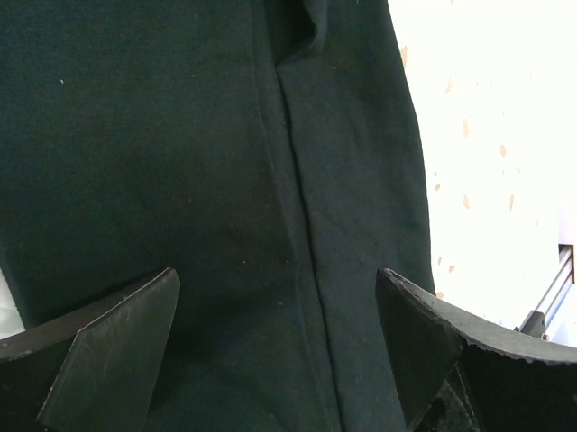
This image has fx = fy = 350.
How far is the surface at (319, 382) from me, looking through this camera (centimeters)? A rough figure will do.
21 centimeters
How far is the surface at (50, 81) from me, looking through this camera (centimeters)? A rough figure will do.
12 centimeters
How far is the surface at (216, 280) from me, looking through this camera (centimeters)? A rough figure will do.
16 centimeters
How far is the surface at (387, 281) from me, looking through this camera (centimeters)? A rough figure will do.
13 centimeters
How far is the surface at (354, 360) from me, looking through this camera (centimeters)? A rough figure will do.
23 centimeters
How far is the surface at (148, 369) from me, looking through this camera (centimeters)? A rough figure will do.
12 centimeters
